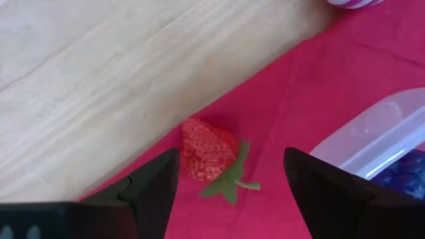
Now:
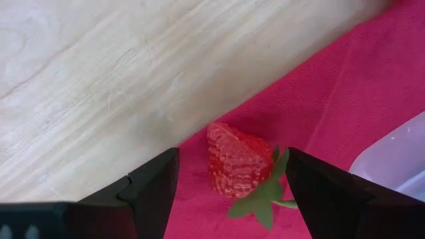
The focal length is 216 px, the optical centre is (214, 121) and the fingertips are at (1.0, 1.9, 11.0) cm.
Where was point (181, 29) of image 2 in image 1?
[161, 39]
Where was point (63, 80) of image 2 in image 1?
[55, 78]
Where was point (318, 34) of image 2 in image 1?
[274, 47]
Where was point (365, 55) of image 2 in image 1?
[311, 65]
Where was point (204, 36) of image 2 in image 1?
[180, 46]
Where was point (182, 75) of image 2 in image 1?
[161, 78]
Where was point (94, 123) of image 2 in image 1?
[82, 117]
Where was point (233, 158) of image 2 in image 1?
[204, 146]
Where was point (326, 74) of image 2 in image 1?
[280, 79]
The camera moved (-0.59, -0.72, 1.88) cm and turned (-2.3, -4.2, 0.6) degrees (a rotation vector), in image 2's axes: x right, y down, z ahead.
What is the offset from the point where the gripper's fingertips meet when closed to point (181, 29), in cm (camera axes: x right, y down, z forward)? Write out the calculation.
In image 1: (161, 39)
Lens distortion: small
With the camera's turn undone = (161, 39) rotated by (2.3, 4.2, -0.6) degrees = (176, 31)
Parallax in x = 176 - 181 = -5 px, too small to triangulate
Depth by eye ≈ 9.5 cm
Right of the camera = (x - centre x) · depth / focal length = (181 - 214) · 9.5 / 216 = -1.5 cm
Down from the camera = (y - centre y) · depth / focal length = (29 - 121) · 9.5 / 216 = -4.0 cm
Offset = (right, down, depth) - fingertips = (-1.5, -4.0, 9.5) - (1.0, 1.9, 11.0) = (-2.5, -5.9, -1.5) cm
If I closed now, would that point be between the fingertips? no
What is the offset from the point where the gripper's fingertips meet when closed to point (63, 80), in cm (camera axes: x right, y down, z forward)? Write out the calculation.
In image 1: (55, 78)
Lens distortion: small
With the camera's turn undone = (55, 78) rotated by (2.3, 4.2, -0.6) degrees = (77, 73)
Parallax in x = 77 - 63 = 14 px
Pixels from centre = 77 - 214 = -137 px
Depth = (focal length · move right - pixels from centre · move ahead) / parallax = (216 · (-0.59) - (-137) · 1.88) / 14 = (-127.44 - (-257.56)) / 14 = 130.12 / 14 = 9.3 cm
Right of the camera = (x - centre x) · depth / focal length = (63 - 214) · 9.3 / 216 = -6.5 cm
Down from the camera = (y - centre y) · depth / focal length = (80 - 121) · 9.3 / 216 = -1.8 cm
Offset = (right, down, depth) - fingertips = (-6.5, -1.8, 9.3) - (1.0, 1.9, 11.0) = (-7.5, -3.7, -1.7) cm
If I closed now, would that point be between the fingertips? no
